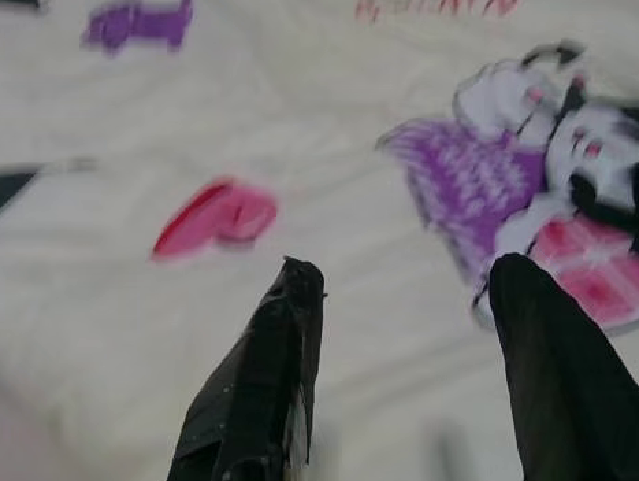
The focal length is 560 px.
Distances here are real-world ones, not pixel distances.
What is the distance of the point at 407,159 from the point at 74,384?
20.5 centimetres

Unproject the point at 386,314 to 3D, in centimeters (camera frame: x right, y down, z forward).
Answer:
(3.3, 3.6, 27.7)

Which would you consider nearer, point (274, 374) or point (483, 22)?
point (274, 374)

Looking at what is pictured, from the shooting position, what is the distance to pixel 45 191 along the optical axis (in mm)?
351

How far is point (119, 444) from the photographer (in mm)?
270

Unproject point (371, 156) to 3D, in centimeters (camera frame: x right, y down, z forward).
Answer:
(3.1, -4.9, 33.1)

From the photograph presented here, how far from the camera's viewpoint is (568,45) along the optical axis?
0.37 m

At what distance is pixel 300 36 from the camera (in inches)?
16.87

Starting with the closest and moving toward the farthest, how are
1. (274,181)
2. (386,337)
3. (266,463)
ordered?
(266,463), (386,337), (274,181)

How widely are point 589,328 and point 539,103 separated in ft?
0.94

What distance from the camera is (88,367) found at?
0.887 feet

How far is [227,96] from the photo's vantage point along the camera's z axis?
38.0 centimetres

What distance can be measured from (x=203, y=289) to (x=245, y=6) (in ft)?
0.97

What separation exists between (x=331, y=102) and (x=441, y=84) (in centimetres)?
7.2

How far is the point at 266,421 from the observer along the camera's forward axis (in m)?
0.07

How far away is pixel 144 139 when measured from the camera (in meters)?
0.37

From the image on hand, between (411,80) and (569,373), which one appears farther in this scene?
(411,80)

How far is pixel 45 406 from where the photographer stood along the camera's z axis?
0.28 meters

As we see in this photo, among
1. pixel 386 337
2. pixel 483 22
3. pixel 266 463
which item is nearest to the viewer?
pixel 266 463

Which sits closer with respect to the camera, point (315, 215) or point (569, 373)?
point (569, 373)

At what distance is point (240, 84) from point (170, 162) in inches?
3.16

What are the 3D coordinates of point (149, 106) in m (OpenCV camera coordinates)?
(-0.116, -0.092, 0.390)

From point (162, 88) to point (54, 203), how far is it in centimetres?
11.6
